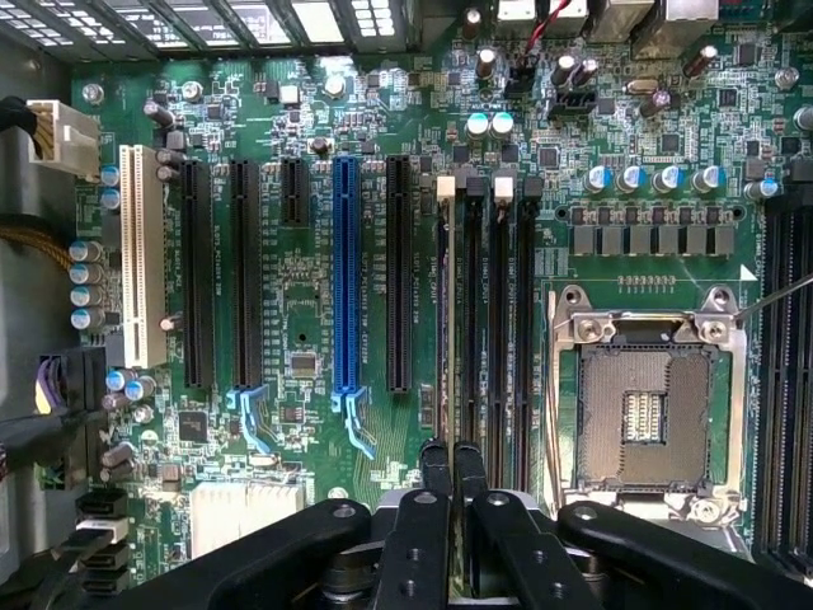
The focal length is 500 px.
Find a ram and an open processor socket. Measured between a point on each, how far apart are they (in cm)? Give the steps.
Ram: pixel (446, 318), depth ≈ 19.5 cm
Open processor socket: pixel (642, 412), depth ≈ 19.3 cm
Offset across the image ≈ 8.4 cm
Depth offset = 19.5 - 19.3 = 0.2 cm
Straight-line distance = √(offset across the image² + depth offset²) = √(8.4² + 0.2²) = 8.4 cm
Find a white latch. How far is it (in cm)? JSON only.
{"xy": [446, 189], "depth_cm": 17.8}
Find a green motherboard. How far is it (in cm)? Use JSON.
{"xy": [305, 294], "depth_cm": 20.2}
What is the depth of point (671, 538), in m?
0.093
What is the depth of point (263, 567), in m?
0.084
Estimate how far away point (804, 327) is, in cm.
18.5
